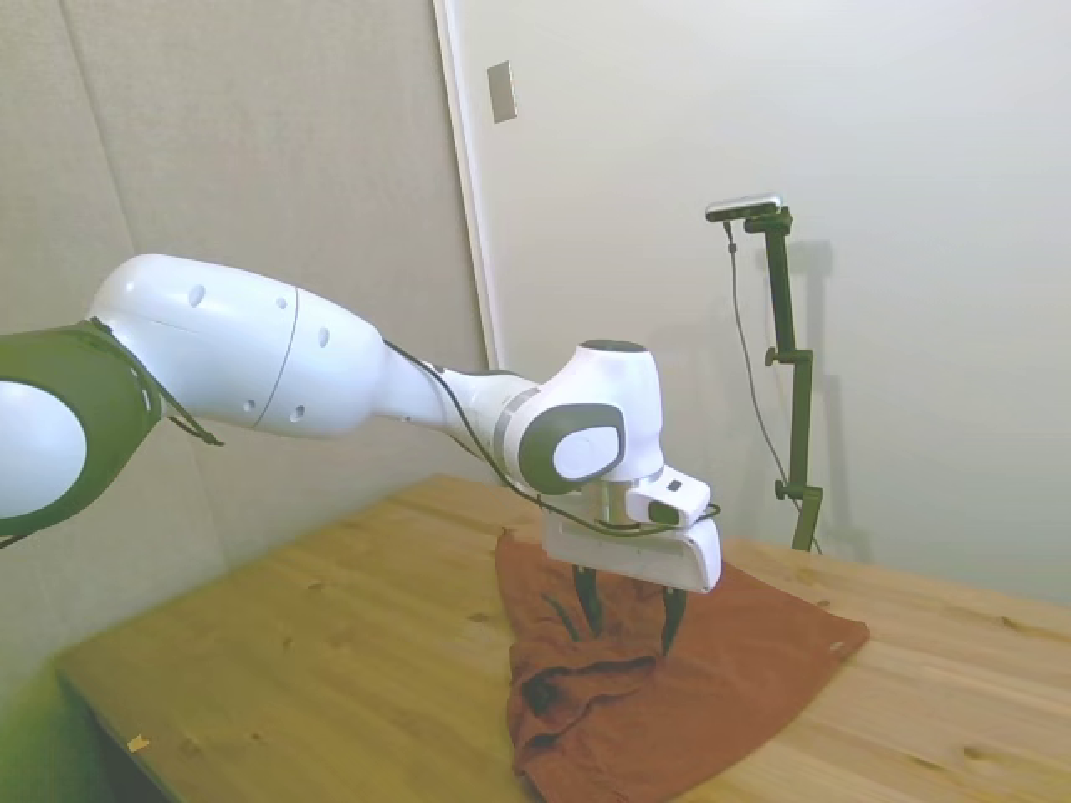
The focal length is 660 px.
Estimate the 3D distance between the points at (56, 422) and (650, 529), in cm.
49.5
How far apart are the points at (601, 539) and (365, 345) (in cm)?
35.5
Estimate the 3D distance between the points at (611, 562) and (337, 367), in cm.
38.7
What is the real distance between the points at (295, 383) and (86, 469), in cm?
13.2
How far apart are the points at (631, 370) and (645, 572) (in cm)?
22.1
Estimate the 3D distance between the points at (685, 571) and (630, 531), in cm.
6.7
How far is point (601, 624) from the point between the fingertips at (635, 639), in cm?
4.2
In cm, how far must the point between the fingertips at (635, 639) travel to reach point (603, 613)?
4.6
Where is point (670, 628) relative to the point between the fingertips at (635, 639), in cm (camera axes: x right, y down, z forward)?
3.1, -2.9, -4.5
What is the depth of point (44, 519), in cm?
34.8
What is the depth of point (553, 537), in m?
0.746
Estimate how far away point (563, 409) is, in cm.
58.4
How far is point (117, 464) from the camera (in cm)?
37.4
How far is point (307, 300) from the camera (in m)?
0.462
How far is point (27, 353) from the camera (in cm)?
34.0
